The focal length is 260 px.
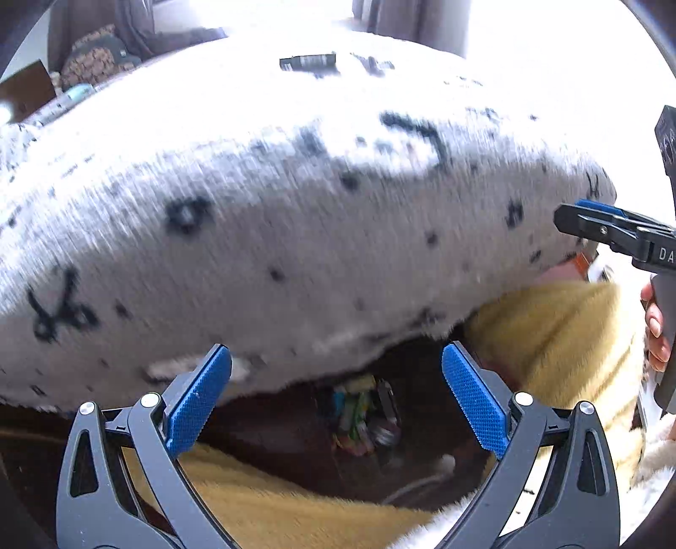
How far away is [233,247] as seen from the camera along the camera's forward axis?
127mm

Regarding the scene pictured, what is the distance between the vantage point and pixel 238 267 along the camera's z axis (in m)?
0.131

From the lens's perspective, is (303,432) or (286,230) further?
(303,432)

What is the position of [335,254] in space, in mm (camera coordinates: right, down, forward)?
(-2, -10, 145)

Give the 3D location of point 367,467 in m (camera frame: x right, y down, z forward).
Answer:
(0.053, 0.360, 0.377)

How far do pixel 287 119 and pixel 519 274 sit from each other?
30.8 centimetres

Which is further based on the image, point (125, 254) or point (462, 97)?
point (462, 97)

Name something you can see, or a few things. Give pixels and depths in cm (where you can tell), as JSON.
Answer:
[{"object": "dark bin", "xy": [418, 380]}, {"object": "grey patterned blanket", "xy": [296, 211], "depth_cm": 13.4}, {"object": "white cable", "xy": [423, 482]}]

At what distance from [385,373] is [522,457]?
480 mm

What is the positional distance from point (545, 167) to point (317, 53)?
0.322 m

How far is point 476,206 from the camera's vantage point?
169mm

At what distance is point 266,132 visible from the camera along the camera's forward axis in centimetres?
15.0

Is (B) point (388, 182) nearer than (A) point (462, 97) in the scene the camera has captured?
Yes

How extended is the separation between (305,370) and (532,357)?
34.3 cm

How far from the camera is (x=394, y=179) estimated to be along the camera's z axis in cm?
14.7

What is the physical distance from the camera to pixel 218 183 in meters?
0.127

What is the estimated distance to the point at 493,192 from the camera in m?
0.172

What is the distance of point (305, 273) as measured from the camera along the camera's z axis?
0.472ft
